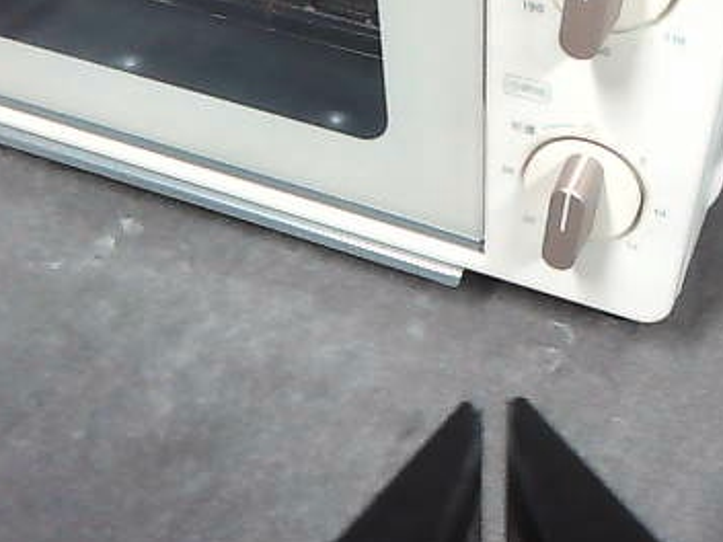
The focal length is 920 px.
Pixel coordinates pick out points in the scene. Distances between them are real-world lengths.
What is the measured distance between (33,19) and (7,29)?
17 millimetres

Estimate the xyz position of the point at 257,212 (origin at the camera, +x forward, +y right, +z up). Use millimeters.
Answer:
(356, -39, 22)

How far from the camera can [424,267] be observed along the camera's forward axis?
1.061 ft

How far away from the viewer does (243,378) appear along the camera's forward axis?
32.8cm

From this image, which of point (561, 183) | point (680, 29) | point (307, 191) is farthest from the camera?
point (307, 191)

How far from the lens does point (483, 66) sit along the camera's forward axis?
253 mm

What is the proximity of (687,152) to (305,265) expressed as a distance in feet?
0.546

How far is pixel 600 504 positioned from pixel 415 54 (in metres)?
0.193

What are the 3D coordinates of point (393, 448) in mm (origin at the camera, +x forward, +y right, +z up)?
(304, 11, -57)

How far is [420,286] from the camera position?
0.349 metres

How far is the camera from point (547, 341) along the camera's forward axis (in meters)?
0.327

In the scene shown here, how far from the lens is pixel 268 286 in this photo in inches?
13.96

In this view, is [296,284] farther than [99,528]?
Yes

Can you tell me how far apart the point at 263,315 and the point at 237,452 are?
5.6 centimetres

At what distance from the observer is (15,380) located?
33.5cm

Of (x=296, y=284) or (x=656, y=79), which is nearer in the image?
(x=656, y=79)

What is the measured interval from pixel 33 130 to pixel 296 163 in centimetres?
12.0

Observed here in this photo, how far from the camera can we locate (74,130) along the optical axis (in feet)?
1.226

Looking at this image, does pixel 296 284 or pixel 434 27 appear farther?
pixel 296 284

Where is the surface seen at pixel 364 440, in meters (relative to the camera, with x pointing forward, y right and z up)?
(0.307, 0.001, -0.055)

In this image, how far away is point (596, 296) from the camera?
0.968 ft

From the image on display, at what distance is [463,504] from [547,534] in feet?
0.038

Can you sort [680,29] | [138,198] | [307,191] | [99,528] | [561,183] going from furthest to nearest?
1. [138,198]
2. [307,191]
3. [99,528]
4. [561,183]
5. [680,29]
